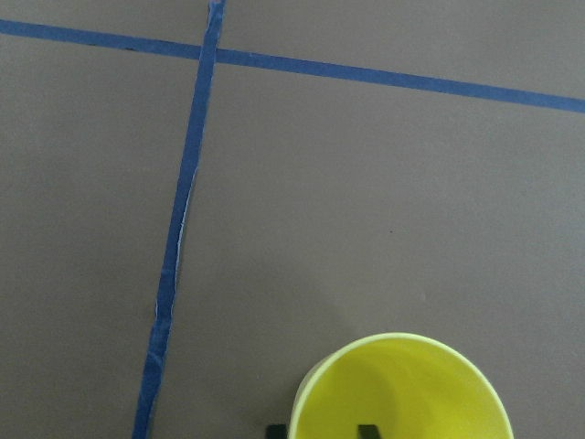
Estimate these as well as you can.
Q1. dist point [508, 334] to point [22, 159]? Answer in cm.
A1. Straight line: 28.8 centimeters.

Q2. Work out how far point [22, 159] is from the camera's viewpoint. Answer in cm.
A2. It's 23.5 centimeters away.

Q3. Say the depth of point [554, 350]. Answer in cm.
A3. It's roughly 23.7 centimeters from the lens.

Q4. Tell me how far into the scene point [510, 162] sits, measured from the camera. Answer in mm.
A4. Somewhere near 264 millimeters.

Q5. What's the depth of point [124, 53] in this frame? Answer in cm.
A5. The camera is 25.8 centimeters from point [124, 53].

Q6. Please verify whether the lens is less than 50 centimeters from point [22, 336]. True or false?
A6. True.

